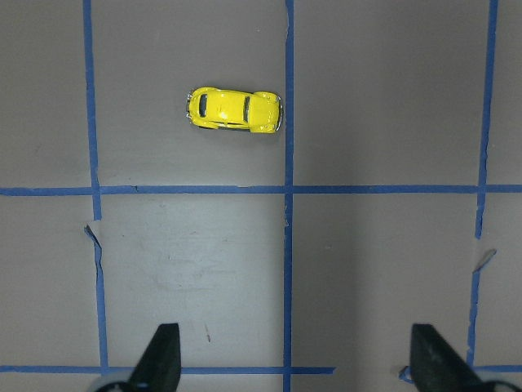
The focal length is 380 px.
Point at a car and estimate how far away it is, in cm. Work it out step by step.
Pixel: (214, 108)
Endpoints: (186, 105), (282, 114)
Apparent span = √((282 − 186)² + (114 − 105)²) = 96 px
Physical span ≈ 11.5 cm
Depth = focal length × physical span / apparent span = 380 × 11.5 / 96 = 45.5 cm
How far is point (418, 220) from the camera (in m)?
0.479
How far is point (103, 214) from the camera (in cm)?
47.9
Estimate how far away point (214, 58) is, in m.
0.459
